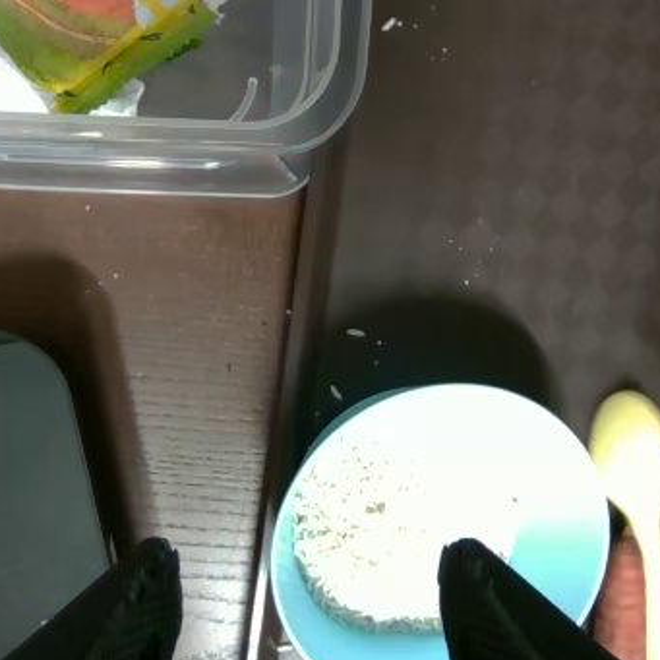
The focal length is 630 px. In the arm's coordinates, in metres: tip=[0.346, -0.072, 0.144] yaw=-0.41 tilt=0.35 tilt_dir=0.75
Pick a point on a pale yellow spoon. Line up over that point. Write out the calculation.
Pale yellow spoon: pixel (631, 434)
Spot straight below the gripper: (245, 384)
Gap right in the image ≈ 0.164 m
Gap up in the image ≈ -0.023 m
Image right, in the arm's axes = (cos(yaw), sin(yaw)) = (cos(-0.41), sin(-0.41)) = (0.917, -0.399)
Image up, in the arm's axes = (-sin(yaw), cos(yaw)) = (0.399, 0.917)
Move = gap right × image right + gap up × image up = 0.164 × (0.917, -0.399) + (-0.023) × (0.399, 0.917) = (0.141, -0.087) m
Goal = tip + move = (0.346, -0.072) + (0.141, -0.087) = (0.487, -0.159) m
Distance to move = √(0.141² + (-0.087)²) = 0.166 m
Lined up before moving (within 0.02 m)? 0.166 ≥ 0.02, so no
